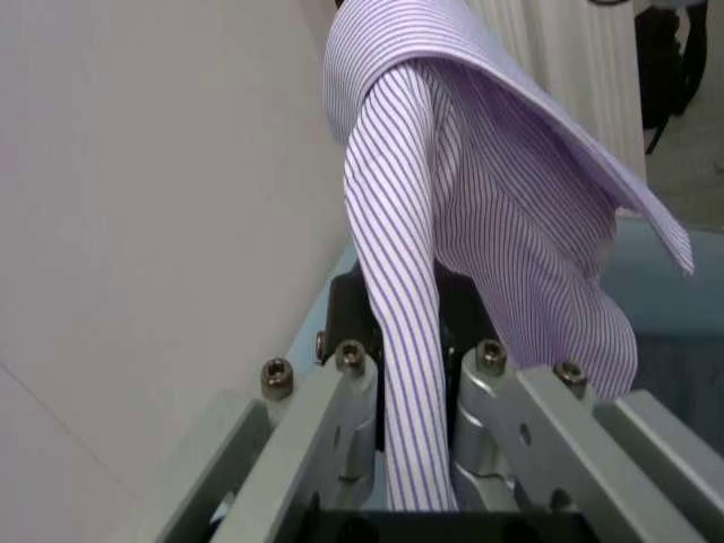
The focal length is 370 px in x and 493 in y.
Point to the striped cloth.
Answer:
(412, 341)

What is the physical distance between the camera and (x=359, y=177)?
0.122m
